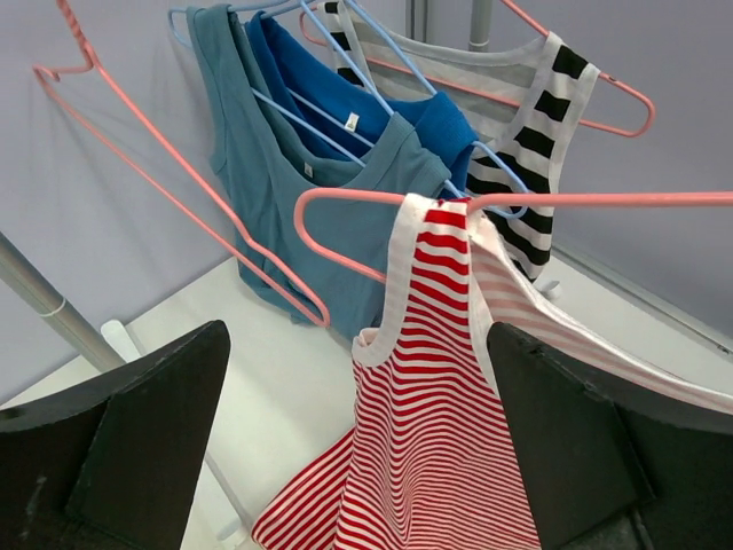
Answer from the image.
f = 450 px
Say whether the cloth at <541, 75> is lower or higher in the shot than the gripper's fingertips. higher
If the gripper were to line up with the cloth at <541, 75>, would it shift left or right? right
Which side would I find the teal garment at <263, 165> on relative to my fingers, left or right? left
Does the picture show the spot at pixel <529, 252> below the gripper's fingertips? no
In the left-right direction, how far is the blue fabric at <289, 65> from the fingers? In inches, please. left by 3.1in
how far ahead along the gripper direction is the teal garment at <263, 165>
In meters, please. 0.355m
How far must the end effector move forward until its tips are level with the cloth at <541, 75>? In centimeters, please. 30.1cm
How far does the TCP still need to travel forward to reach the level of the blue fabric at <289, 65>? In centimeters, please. 36.9cm
